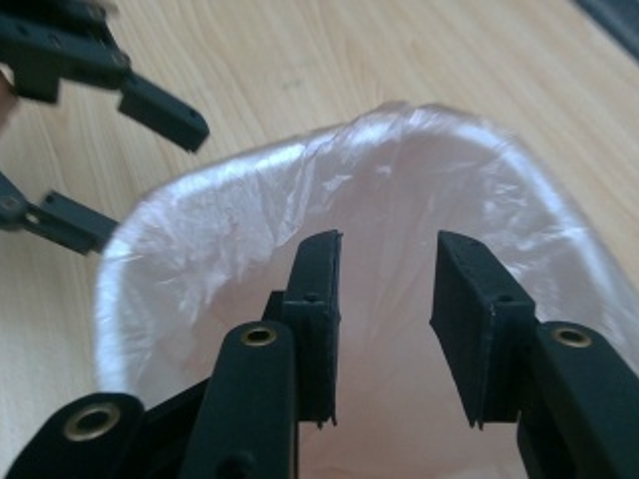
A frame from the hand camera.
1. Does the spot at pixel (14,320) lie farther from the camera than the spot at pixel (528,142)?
no
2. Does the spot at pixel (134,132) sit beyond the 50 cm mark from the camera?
no
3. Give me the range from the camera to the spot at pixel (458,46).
about 37.8 cm
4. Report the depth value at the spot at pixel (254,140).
about 32.6 cm
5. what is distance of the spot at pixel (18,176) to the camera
about 31.0 cm
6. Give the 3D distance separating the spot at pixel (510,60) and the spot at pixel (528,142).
about 9.3 cm
